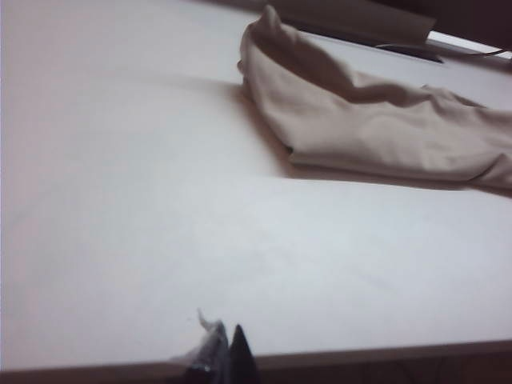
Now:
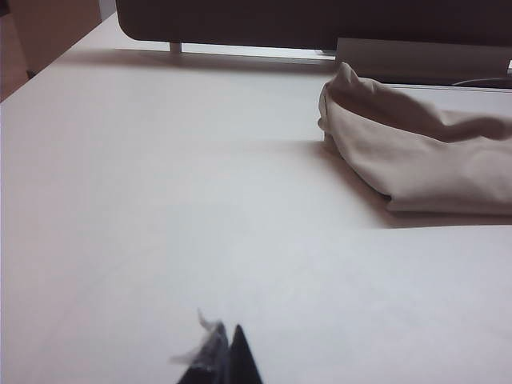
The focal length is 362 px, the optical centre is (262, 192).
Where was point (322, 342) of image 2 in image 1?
[207, 276]
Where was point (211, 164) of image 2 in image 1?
[118, 93]
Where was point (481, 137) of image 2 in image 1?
[385, 102]
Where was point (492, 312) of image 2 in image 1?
[357, 257]
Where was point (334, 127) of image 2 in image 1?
[251, 72]
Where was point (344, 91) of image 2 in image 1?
[266, 36]
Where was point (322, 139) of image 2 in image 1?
[240, 83]
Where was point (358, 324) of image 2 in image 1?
[242, 262]
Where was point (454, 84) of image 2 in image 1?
[376, 46]
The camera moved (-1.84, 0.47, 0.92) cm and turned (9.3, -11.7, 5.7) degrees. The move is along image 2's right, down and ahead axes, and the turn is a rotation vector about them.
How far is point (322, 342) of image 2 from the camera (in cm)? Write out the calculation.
In image 1: (207, 276)
Lens distortion: small
Corrected for the turn = (207, 276) rotated by (-9.3, 11.7, -5.7) degrees = (292, 342)
Shift in x = 292 - 322 = -30 px
Pixels from centre = 292 - 262 = 30 px
Depth = (focal length * move right - pixels from centre * move ahead) / shift = (362 * (-1.84) - 30 * 0.92) / (-30) = (-666.08 - 27.6) / (-30) = -693.68 / (-30) = 23.1 cm
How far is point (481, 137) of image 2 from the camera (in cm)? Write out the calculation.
In image 1: (385, 102)
Lens distortion: small
Corrected for the turn = (385, 102) rotated by (-9.3, 11.7, -5.7) degrees = (462, 141)
Shift in x = 462 - 481 = -19 px
Pixels from centre = 462 - 262 = 200 px
Depth = (focal length * move right - pixels from centre * move ahead) / shift = (362 * (-1.84) - 200 * 0.92) / (-19) = (-666.08 - 184) / (-19) = -850.08 / (-19) = 44.7 cm
